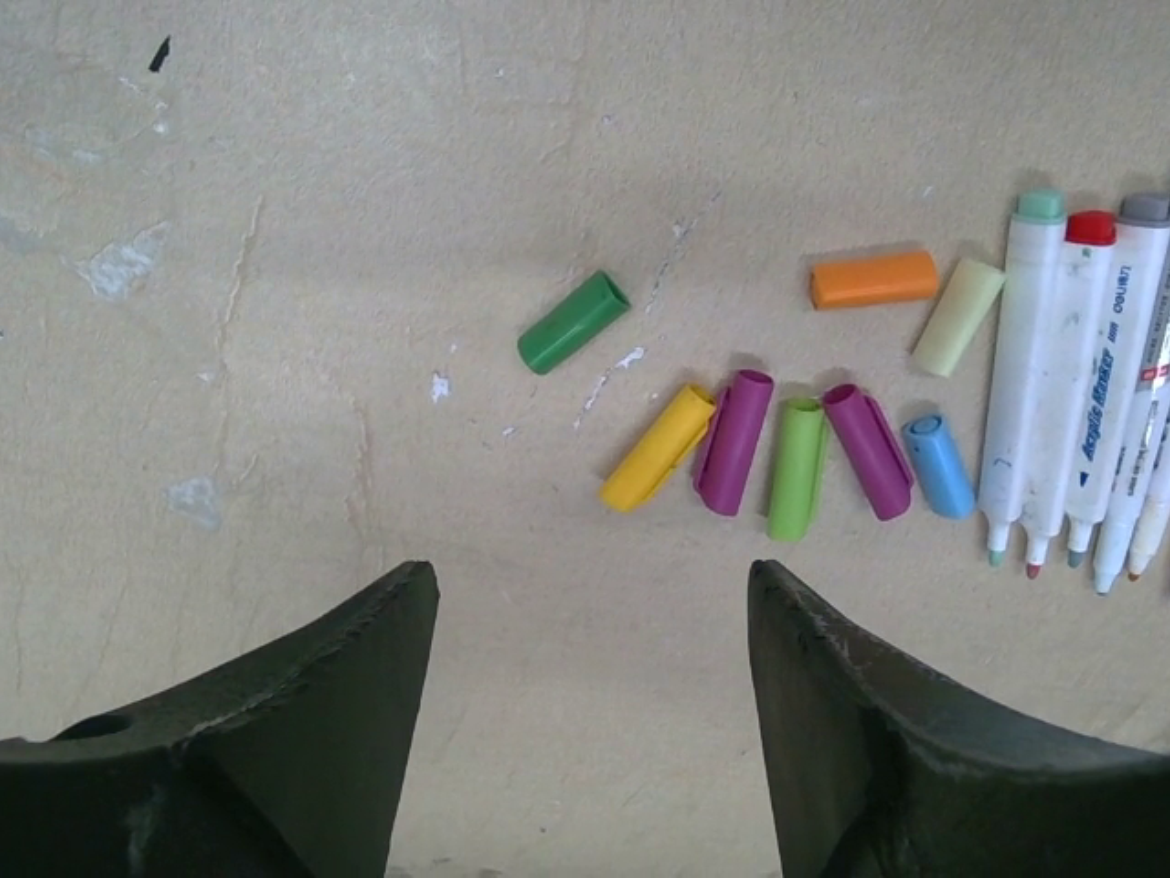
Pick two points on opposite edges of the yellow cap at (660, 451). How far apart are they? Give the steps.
Physical size: about 4.3 cm
Endpoints: (614, 508), (708, 393)
Apparent size = sqrt((708 - 614)^2 + (508 - 393)^2) = 149 px
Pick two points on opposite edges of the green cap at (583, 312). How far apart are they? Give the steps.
Physical size: about 3.2 cm
Endpoints: (524, 361), (616, 287)
Apparent size = sqrt((616 - 524)^2 + (361 - 287)^2) = 118 px
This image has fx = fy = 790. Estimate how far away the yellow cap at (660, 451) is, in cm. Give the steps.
Depth = focal length * physical size / apparent size = 790 * 4.3 / 149 = 22.8 cm
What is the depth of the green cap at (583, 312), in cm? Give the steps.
Depth = focal length * physical size / apparent size = 790 * 3.2 / 118 = 21.4 cm
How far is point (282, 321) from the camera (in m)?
0.211
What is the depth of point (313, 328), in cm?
21.2
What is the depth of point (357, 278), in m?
0.206
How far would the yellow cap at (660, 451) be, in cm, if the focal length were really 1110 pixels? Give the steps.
Depth = focal length * physical size / apparent size = 1110 * 4.3 / 149 = 32.0 cm
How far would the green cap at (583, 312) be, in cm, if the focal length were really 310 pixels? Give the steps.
Depth = focal length * physical size / apparent size = 310 * 3.2 / 118 = 8.4 cm
